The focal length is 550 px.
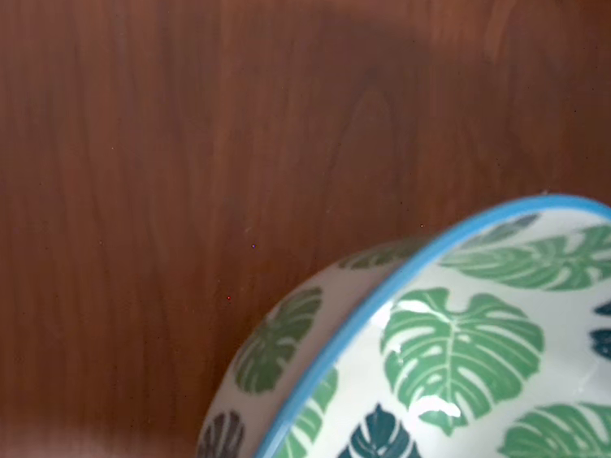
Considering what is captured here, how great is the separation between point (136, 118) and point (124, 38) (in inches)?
0.66

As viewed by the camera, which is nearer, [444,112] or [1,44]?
[1,44]

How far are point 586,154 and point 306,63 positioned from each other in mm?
112

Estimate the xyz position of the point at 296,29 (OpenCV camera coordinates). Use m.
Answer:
(-0.004, -0.048, 0.142)

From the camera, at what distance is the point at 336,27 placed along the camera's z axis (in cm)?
14.9

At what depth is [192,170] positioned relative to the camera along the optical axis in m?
0.129

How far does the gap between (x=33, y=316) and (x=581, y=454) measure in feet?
0.451

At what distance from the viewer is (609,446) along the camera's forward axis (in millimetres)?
149

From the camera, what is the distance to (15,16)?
106mm

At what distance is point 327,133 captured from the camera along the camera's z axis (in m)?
0.149

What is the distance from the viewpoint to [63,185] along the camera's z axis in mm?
114

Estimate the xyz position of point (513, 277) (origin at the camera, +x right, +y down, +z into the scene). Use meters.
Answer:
(0.046, 0.011, 0.137)

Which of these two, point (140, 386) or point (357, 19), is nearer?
point (140, 386)

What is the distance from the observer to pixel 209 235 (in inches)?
5.24

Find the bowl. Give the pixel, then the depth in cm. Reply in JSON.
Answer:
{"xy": [495, 443], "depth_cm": 15.7}

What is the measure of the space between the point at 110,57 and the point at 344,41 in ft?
0.209

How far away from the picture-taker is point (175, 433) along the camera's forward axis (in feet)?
0.434
